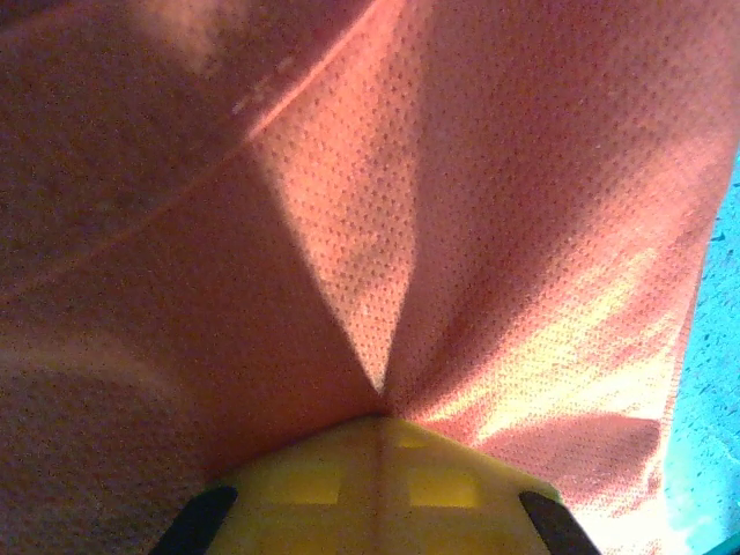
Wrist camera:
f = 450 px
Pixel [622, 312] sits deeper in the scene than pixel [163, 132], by 41 millimetres.
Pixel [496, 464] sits 70 millimetres from the camera.
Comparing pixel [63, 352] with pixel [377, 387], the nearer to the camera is pixel [63, 352].
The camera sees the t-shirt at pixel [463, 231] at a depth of 79 millimetres.
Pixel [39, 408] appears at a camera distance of 65 millimetres.
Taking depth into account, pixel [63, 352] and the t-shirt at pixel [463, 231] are 65 millimetres apart.
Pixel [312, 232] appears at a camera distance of 69 millimetres.
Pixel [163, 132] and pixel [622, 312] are 94 millimetres apart.
